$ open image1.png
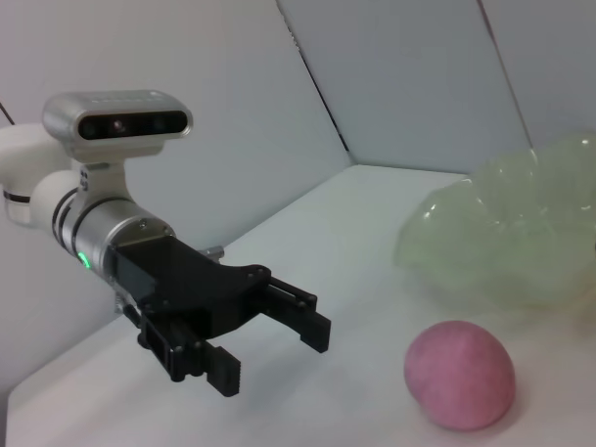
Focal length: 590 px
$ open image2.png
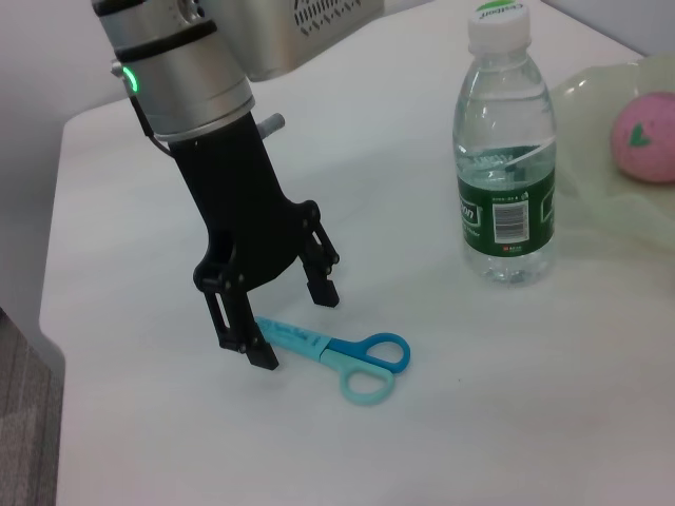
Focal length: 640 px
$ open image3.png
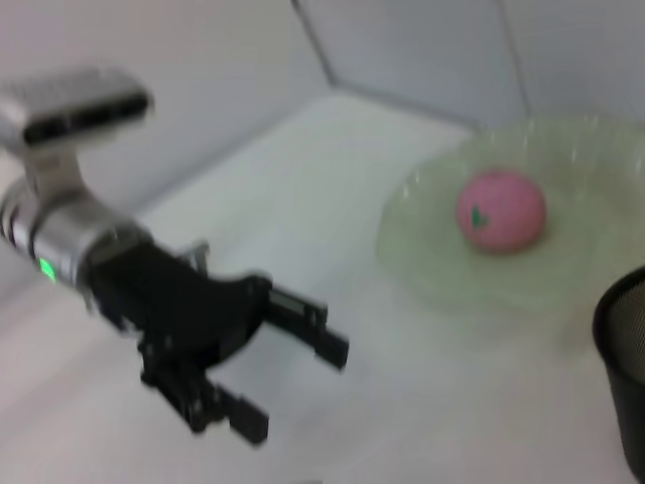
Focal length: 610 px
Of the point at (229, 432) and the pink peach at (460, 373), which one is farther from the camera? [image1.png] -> My answer is the point at (229, 432).
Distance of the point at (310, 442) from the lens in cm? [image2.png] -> 37.2 centimetres.
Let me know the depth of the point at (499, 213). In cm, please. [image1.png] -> 55.5 centimetres.
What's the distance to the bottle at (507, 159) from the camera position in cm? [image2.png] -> 36.9 centimetres or so.
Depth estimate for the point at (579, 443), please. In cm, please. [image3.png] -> The depth is 35.2 centimetres.
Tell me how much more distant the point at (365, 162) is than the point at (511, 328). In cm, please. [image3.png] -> Around 25.9 centimetres, I think.
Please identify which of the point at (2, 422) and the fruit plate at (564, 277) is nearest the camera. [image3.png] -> The fruit plate at (564, 277) is closer.
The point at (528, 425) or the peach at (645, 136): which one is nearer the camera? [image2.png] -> The point at (528, 425) is nearer.
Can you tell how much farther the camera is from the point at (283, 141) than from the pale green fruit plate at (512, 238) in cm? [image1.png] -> Around 39.3 centimetres, I think.
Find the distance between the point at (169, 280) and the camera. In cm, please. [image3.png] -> Somewhere near 37.5 centimetres.
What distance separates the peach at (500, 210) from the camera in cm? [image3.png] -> I'd say 45.6 centimetres.
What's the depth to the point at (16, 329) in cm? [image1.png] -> Maybe 82.4 centimetres.
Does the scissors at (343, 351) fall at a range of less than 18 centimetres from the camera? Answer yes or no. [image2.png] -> no
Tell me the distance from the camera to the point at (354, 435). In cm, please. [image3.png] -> It's about 41.7 centimetres away.
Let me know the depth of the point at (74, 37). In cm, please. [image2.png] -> 78.0 centimetres from the camera.
